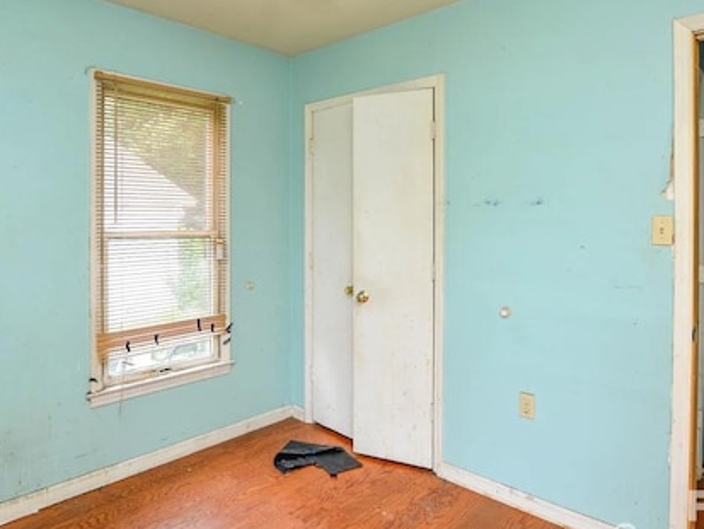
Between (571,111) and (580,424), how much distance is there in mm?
1368

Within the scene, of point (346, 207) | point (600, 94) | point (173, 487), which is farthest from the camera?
point (346, 207)

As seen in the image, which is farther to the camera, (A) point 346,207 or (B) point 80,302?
(A) point 346,207

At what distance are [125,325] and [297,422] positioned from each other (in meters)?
1.39

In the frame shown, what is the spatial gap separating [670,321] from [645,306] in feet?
0.32

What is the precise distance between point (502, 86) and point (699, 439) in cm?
213

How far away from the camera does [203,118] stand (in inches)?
109

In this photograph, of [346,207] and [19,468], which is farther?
[346,207]

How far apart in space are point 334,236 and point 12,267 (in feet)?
5.78

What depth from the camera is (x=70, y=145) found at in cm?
224

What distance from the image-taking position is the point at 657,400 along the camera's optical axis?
2046 millimetres

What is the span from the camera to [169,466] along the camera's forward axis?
270 centimetres

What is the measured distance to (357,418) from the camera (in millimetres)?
2922

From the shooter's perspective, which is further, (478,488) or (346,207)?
(346,207)

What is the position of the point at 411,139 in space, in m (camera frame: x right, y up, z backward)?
(0.32, 0.70, -2.63)

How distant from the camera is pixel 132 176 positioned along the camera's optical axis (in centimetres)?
249

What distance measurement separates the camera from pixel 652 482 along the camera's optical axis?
6.80 feet

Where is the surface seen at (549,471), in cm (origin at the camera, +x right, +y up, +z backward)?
(89, -93, -234)

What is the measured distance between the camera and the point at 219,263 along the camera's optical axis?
115 inches

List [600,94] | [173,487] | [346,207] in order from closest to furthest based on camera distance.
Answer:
[600,94] → [173,487] → [346,207]

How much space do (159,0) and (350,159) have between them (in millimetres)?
1367

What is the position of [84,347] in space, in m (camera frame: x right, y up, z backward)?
(-1.35, -0.41, -2.37)

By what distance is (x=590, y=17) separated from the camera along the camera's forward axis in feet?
6.81
